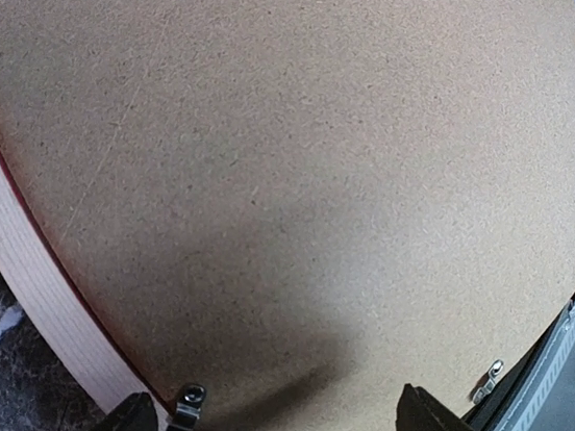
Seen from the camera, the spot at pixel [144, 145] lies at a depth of 9 cm.
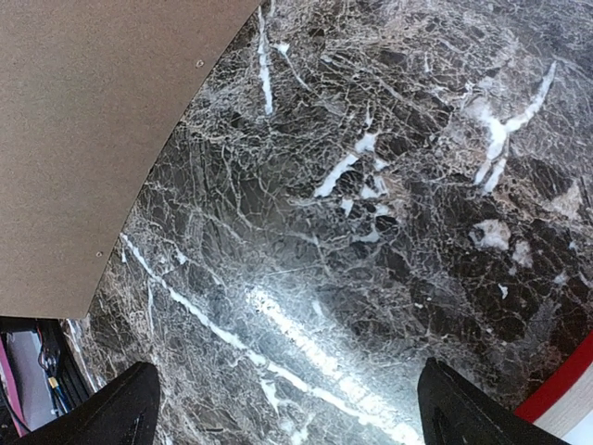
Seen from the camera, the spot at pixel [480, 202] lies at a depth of 11 cm.
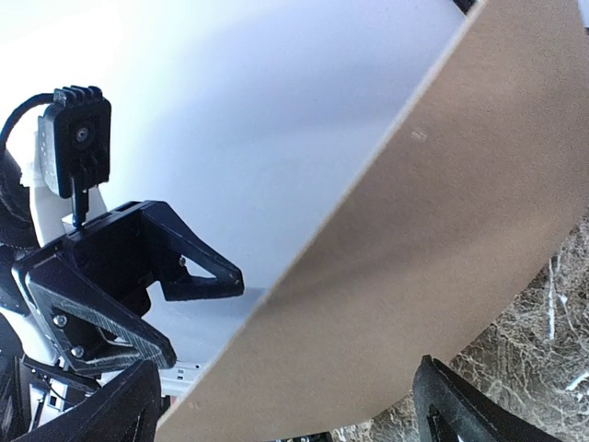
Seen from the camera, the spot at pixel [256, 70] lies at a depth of 44 cm.
